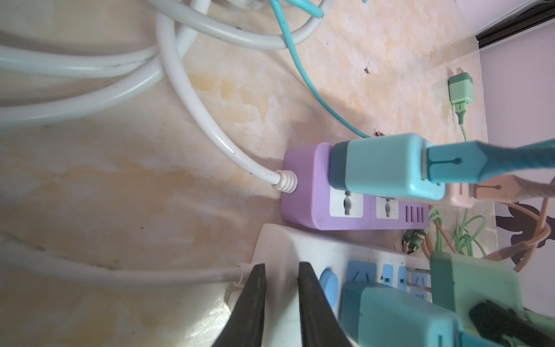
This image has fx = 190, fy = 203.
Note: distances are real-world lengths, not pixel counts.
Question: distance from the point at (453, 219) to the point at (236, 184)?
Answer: 38.6 centimeters

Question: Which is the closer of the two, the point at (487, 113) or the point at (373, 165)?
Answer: the point at (373, 165)

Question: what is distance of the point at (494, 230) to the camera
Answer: 49.1 centimeters

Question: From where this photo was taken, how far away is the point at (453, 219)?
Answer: 32.4 centimeters

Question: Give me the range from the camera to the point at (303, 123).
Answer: 14.7 centimeters

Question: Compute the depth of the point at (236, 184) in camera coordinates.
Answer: 11.5 centimeters

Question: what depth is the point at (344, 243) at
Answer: 12.3 centimeters

